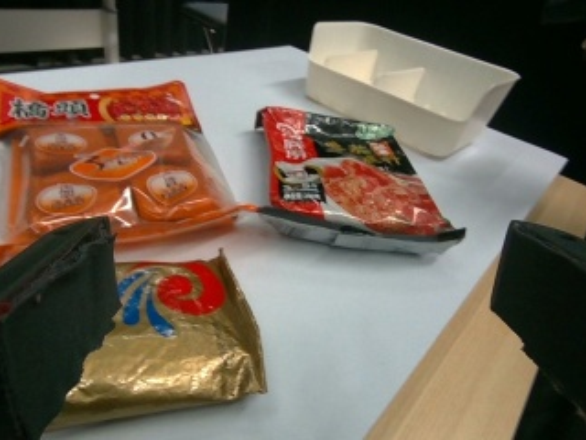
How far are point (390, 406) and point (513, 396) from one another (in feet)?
0.278

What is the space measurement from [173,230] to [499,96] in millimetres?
413

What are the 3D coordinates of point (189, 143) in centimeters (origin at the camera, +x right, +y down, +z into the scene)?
(-9.1, -6.6, 34.1)

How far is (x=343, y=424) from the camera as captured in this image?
7.42 inches

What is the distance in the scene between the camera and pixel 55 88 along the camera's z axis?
1.347 ft

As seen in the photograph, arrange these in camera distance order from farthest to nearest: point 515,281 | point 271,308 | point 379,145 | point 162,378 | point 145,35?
point 145,35 > point 379,145 > point 271,308 > point 162,378 > point 515,281

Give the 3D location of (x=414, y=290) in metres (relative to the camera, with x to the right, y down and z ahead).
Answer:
(0.083, 0.048, 0.278)

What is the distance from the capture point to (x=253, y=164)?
370 millimetres

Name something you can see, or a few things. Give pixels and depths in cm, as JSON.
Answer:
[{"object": "gold packet", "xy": [162, 345], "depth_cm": 17.2}]

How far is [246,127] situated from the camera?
1.416 ft

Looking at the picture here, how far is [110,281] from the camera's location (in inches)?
3.06

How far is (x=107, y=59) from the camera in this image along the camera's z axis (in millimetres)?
1682

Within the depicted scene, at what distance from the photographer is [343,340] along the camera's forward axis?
229 mm

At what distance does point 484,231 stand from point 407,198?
11.1 centimetres

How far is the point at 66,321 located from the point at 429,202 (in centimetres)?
29.2

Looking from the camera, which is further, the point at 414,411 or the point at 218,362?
the point at 414,411

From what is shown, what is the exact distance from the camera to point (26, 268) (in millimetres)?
60

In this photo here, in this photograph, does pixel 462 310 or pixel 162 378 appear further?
pixel 462 310
